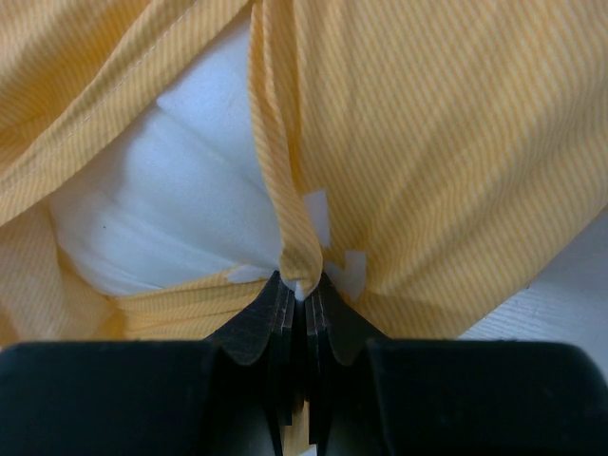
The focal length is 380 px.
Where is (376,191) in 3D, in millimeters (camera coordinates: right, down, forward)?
(27, -13, 134)

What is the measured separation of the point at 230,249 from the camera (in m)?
0.154

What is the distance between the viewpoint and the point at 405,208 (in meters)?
0.133

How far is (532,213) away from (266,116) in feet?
0.312

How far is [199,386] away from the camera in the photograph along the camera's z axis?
31 millimetres

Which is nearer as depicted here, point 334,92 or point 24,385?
point 24,385

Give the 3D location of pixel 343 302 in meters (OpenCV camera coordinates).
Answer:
(0.011, 0.021, 0.104)

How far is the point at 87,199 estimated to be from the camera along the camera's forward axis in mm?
173

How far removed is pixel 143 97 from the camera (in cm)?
14.5

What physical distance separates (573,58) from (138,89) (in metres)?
0.145

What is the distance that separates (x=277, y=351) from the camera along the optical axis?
0.238ft

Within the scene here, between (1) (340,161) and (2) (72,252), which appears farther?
(2) (72,252)

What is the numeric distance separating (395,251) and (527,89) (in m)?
0.065

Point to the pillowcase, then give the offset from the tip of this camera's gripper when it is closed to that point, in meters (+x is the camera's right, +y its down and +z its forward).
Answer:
(446, 142), offset (0.051, -0.046, -0.027)

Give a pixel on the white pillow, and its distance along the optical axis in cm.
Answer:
(171, 190), 15.3 cm

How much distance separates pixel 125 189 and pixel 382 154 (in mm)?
110

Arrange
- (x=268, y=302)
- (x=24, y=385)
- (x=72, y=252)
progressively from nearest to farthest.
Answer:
1. (x=24, y=385)
2. (x=268, y=302)
3. (x=72, y=252)

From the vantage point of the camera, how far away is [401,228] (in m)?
0.136

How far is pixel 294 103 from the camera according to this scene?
0.132 meters
